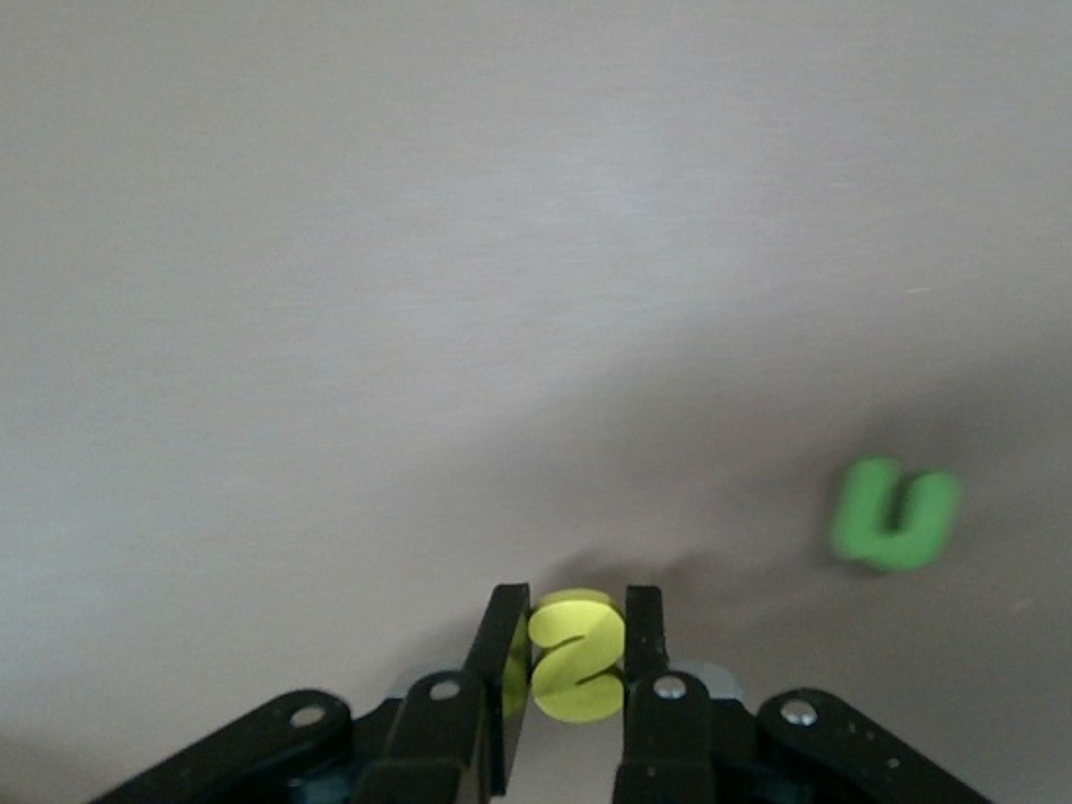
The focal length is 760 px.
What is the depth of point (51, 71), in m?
0.197
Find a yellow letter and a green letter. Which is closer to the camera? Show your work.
Yellow letter: at (574, 658), depth ~ 14.3 cm
Green letter: at (896, 550), depth ~ 17.3 cm
Comparison: 14.3 < 17.3
Closer: yellow letter
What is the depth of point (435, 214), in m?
0.188
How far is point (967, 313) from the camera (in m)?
0.178
